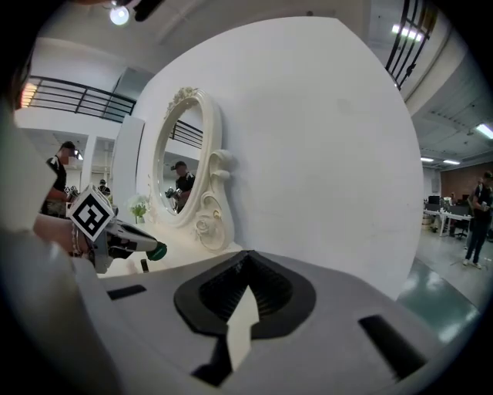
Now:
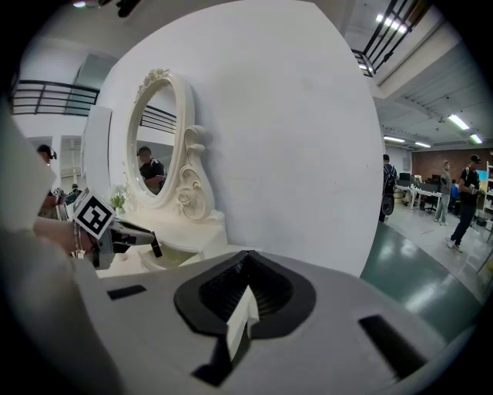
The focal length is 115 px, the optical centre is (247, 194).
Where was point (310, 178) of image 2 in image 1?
[345, 219]
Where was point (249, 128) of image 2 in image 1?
[279, 156]
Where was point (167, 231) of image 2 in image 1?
[182, 254]
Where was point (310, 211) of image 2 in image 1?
[342, 256]
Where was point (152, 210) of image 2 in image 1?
[171, 228]
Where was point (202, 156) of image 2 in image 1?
[226, 183]
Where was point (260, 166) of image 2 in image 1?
[289, 200]
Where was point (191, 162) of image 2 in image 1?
[213, 188]
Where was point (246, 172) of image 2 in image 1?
[272, 205]
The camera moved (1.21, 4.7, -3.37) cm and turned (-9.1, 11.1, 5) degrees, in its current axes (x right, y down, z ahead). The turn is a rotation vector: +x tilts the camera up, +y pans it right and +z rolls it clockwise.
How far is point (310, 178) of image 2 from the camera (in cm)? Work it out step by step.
In image 1: (345, 219)
Lens distortion: too large to triangulate
Depth: about 31.6 cm
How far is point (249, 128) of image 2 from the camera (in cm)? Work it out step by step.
In image 1: (279, 156)
Lens distortion: small
With the camera's turn undone = (279, 156) rotated by (9.1, -11.1, -5) degrees = (253, 134)
Disparity in y = 134 - 128 = 6 px, too small to triangulate
Depth: about 34.1 cm
